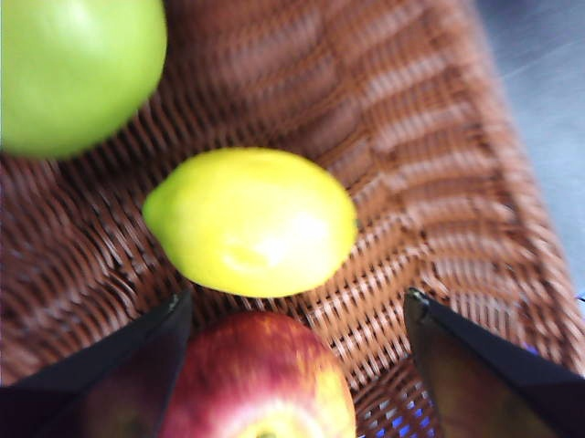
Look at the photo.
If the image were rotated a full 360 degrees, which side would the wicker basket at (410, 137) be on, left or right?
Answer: right
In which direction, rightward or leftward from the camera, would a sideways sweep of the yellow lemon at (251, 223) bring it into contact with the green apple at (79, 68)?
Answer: leftward
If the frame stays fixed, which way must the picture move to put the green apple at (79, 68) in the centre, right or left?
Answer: right
